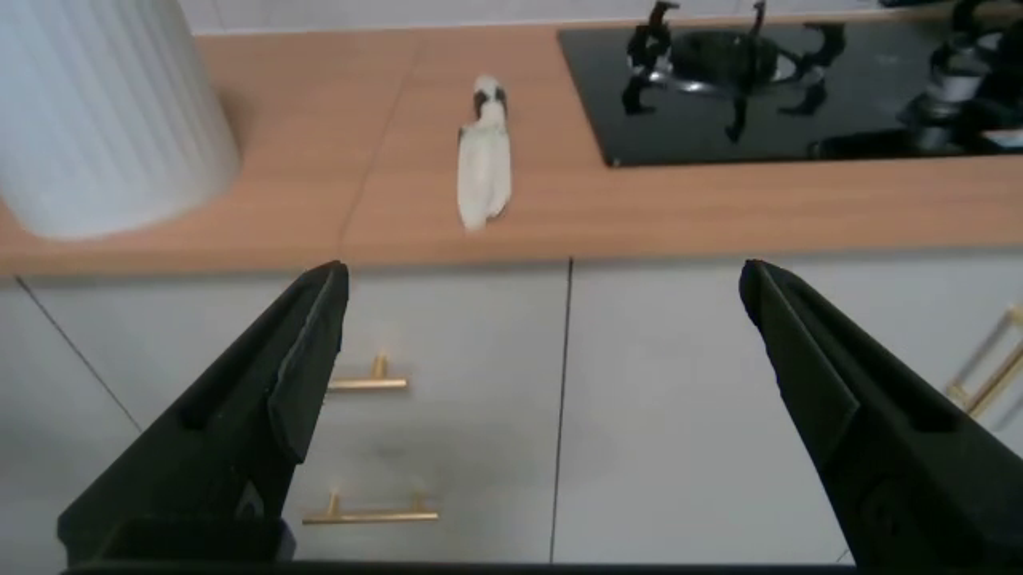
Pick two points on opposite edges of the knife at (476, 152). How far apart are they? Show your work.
True size ≈ 4.2 cm
Endpoints: (457, 152), (510, 152)
Size in pixels = 510 − 457 = 53 px
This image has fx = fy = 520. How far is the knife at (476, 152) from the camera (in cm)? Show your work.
Depth = focal length × true size / size in pixels = 520 × 4.2 / 53 = 41.2 cm
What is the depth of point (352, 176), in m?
0.411
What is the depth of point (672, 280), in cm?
38.9
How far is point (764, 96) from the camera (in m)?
0.527
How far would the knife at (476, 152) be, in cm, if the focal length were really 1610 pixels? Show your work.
Depth = focal length × true size / size in pixels = 1610 × 4.2 / 53 = 127.6 cm
